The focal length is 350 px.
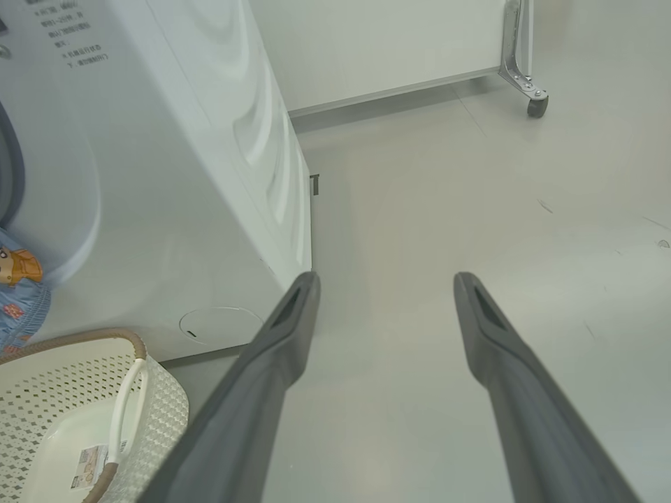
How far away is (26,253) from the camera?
0.386m

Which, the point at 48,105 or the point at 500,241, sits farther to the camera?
the point at 500,241

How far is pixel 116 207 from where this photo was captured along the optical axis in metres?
0.349

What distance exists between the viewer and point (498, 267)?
0.577m

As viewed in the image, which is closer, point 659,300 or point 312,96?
point 659,300

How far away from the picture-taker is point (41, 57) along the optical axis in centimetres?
26.0

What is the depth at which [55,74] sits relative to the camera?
26.7 centimetres

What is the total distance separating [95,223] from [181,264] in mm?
89

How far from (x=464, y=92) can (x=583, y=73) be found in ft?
1.192

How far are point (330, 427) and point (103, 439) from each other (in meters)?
0.354

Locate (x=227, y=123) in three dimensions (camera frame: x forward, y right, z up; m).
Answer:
(0.406, -0.121, 0.144)

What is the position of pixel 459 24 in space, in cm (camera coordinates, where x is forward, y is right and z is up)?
(89.2, 32.3, 59.4)

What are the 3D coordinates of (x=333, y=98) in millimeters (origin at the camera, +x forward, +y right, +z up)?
(1021, -5, 444)

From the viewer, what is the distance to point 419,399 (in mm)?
458

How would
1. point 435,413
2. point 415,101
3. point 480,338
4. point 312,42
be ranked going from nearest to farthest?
point 480,338
point 435,413
point 312,42
point 415,101

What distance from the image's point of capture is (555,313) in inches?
19.24

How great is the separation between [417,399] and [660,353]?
0.341m

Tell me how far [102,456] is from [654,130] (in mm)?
1262

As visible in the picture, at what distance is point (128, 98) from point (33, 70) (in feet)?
0.241

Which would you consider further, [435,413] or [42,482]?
[42,482]

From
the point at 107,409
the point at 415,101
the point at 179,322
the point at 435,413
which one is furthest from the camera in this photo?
the point at 415,101

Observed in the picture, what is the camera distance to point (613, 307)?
0.469m

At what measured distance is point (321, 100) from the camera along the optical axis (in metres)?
1.023
